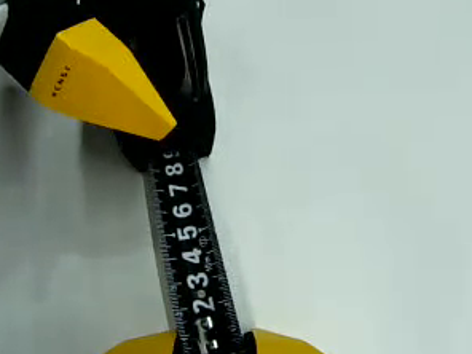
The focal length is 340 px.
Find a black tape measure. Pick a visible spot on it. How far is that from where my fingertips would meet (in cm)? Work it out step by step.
Where the fingertips would meet: at (223, 319), depth ≈ 12.5 cm
Black tape measure: at (187, 249), depth ≈ 12.4 cm
Ahead = object depth - fingertip depth = 12.4 - 12.5 = -0.1 cm
Right of the fingertips ≈ -1.4 cm
Down from the fingertips ≈ -3.0 cm
Total distance = sqrt(ahead^2 + right^2 + down^2) = sqrt((-0.1)^2 + (-1.4)^2 + (-3.0)^2) = 3.3 cm
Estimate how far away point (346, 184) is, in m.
0.158
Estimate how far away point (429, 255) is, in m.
0.139
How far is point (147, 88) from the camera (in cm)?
12.1
